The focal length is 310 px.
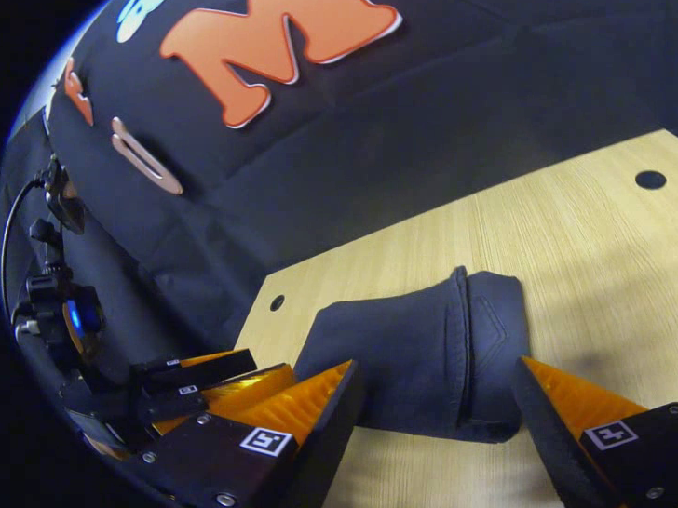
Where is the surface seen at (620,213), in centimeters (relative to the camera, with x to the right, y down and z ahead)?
(37.5, -6.1, 26.4)

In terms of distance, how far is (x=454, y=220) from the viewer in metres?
0.516

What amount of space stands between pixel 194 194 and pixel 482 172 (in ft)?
2.211

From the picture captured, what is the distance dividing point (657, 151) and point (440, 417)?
23.50 inches

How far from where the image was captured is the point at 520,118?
1.201 ft

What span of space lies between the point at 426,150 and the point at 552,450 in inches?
19.77

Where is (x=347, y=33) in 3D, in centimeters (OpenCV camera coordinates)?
(-2.0, -34.6, 31.0)

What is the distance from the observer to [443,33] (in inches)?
11.15

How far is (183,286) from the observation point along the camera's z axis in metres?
1.016

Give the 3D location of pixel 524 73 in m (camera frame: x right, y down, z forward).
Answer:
(0.249, -0.310, 0.297)

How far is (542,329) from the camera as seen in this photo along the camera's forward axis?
26.0 centimetres

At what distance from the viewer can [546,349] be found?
9.51 inches

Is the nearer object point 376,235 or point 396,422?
point 396,422

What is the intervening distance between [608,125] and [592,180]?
143 mm

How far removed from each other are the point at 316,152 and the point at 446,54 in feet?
0.962

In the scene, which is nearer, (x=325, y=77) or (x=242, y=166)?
(x=325, y=77)

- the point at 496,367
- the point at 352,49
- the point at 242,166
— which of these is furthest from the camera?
the point at 242,166

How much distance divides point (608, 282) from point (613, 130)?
1.192 feet

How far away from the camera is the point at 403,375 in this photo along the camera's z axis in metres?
0.305

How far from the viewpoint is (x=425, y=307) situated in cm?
34.9

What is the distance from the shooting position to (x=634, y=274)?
8.04 inches

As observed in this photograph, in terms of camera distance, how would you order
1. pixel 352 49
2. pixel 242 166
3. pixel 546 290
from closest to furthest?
1. pixel 546 290
2. pixel 352 49
3. pixel 242 166

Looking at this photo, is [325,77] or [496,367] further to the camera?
[325,77]
